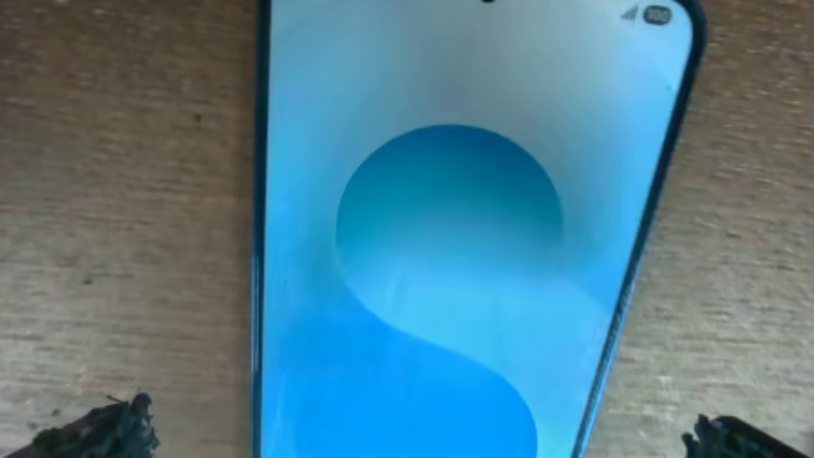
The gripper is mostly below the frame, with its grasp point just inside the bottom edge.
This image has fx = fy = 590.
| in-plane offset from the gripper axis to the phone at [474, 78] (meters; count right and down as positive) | (0.008, -0.051) |
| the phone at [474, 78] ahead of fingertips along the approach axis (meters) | 0.034 |
